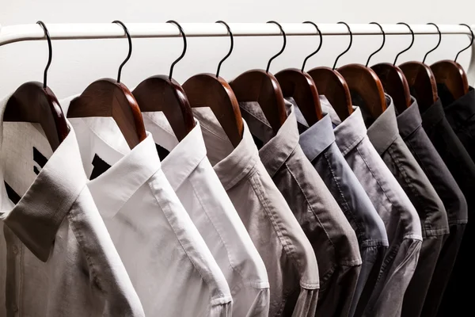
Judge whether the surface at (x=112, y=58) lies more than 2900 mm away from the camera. no
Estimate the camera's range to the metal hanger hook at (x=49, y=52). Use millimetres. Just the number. 1228
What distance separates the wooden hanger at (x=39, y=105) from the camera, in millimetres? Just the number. 1225
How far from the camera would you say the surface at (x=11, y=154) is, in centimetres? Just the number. 135.9
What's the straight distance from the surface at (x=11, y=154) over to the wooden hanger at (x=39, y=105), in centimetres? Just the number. 17.0
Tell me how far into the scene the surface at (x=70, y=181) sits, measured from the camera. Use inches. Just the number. 45.4
